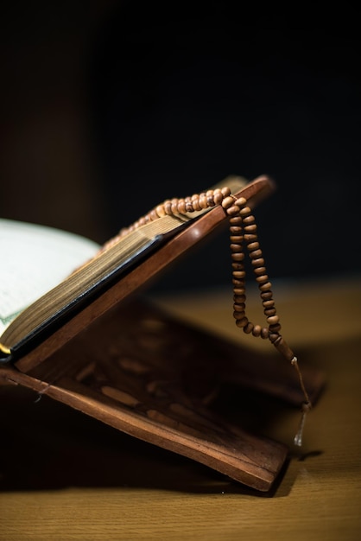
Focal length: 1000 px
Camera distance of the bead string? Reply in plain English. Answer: That's 27.7 inches.
